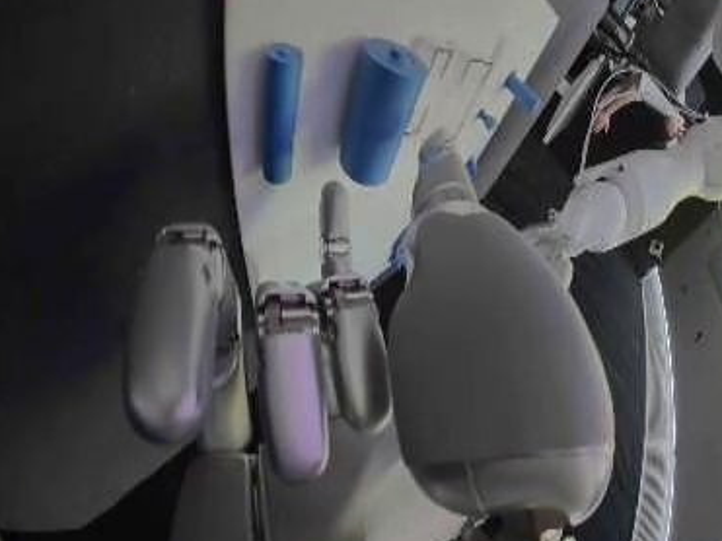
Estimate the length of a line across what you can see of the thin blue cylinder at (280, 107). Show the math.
Physical size ~ 4.7 cm
Edge pixels: (275, 184), (285, 46)
Size in pixels = sqrt((285 - 275)**2 + (184 - 46)**2) = 138 px
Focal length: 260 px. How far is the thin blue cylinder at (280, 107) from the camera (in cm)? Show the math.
Depth = focal length * physical size / size in pixels = 260 * 4.7 / 138 = 8.9 cm
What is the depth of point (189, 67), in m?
0.07
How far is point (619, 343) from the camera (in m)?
1.71
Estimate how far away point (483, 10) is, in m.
0.15
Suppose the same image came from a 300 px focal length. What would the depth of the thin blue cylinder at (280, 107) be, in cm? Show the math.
Depth = focal length * physical size / size in pixels = 300 * 4.7 / 138 = 10.2 cm
